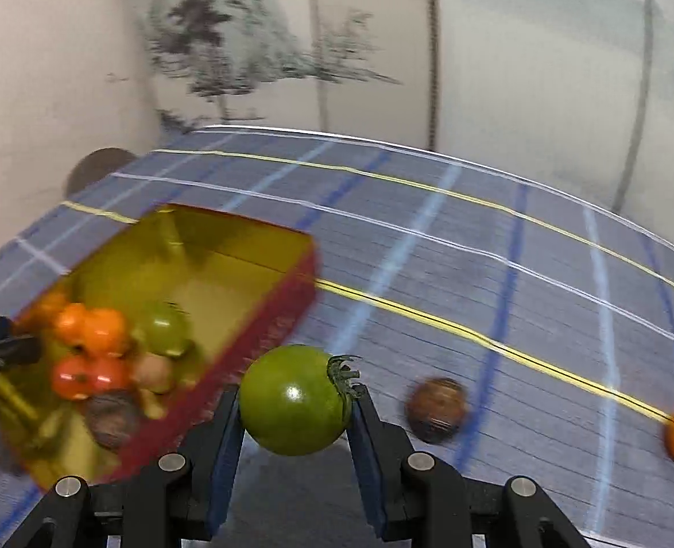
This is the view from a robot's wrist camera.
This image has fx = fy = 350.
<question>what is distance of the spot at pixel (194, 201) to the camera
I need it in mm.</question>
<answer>414mm</answer>
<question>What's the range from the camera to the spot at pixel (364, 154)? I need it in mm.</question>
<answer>513mm</answer>
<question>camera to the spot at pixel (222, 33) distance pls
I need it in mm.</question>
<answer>1105mm</answer>
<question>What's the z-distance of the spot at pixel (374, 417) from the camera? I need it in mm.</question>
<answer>93mm</answer>
